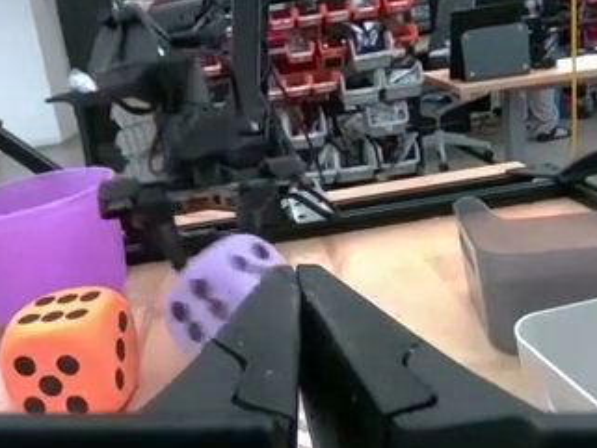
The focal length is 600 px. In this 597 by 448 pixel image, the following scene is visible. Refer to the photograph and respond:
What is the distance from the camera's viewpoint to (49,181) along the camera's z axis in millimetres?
670

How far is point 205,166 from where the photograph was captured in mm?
521

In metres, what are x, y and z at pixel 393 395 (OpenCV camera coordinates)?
(0.009, 0.017, 0.063)

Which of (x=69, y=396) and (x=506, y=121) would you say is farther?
(x=506, y=121)

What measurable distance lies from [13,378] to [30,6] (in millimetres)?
5038

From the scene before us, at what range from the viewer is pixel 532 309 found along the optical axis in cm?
45.0

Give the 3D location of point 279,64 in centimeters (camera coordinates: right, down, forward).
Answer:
(-8.1, -65.0, 241.2)

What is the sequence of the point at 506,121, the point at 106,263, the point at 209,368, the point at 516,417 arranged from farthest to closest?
1. the point at 506,121
2. the point at 106,263
3. the point at 209,368
4. the point at 516,417

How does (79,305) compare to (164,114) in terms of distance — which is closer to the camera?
(79,305)

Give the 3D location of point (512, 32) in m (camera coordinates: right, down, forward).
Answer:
(0.812, -0.738, 2.358)

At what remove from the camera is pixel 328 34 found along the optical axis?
93.26 inches

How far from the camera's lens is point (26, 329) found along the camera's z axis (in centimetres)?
41.3

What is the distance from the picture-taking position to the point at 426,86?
2587mm

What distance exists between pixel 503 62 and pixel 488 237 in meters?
2.063

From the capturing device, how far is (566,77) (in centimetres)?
227.4

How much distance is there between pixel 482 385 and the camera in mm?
66

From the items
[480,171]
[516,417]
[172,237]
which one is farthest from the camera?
[480,171]

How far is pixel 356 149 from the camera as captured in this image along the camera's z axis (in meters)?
2.520

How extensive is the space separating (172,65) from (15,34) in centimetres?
493.9

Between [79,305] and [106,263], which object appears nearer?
[79,305]

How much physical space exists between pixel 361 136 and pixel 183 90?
6.578 feet

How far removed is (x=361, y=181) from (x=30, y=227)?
6.649 ft

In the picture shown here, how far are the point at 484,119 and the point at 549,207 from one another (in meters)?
3.526
